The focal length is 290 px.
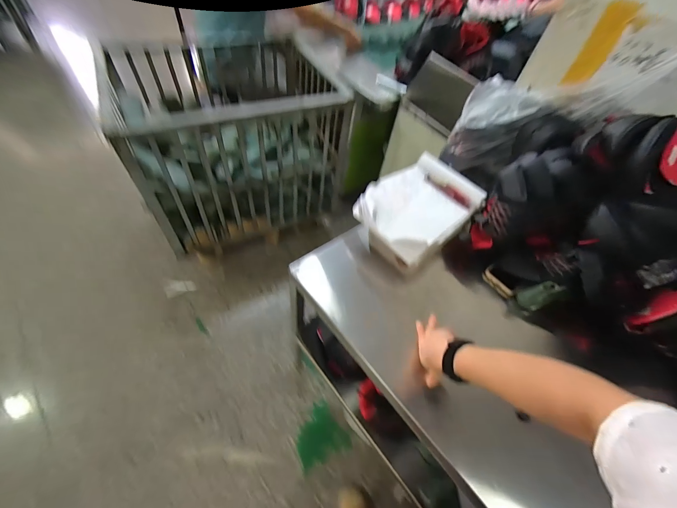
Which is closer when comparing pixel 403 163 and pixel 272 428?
pixel 272 428

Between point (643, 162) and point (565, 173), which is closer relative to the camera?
point (643, 162)

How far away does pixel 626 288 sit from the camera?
0.64m

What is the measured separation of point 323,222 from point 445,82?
0.88 meters

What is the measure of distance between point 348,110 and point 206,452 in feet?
4.50

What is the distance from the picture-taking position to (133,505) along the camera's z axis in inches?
38.05

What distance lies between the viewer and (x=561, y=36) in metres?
0.75

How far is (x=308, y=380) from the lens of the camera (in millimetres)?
1250

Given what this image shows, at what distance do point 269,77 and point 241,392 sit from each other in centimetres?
150.0

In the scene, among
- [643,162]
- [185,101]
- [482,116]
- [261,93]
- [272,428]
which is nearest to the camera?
[643,162]

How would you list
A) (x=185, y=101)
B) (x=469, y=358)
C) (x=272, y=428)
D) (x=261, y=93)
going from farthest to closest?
1. (x=261, y=93)
2. (x=185, y=101)
3. (x=272, y=428)
4. (x=469, y=358)

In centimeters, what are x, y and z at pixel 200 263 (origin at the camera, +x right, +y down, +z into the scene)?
(-69.4, 4.6, 147.3)

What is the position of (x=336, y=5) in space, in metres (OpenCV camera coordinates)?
(-0.015, -1.620, 1.903)

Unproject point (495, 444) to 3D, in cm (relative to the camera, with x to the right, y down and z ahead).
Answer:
(29.1, 35.1, 54.1)

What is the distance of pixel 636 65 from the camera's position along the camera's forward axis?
0.67m

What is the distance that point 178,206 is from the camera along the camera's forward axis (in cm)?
111.2

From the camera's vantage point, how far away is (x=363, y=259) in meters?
0.74

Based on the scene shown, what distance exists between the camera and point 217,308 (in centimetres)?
139.2

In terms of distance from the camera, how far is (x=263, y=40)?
1.39m

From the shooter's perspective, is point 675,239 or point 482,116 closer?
point 675,239

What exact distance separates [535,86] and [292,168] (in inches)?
33.94

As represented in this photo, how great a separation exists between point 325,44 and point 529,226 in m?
1.50

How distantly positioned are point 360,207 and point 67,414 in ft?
4.47
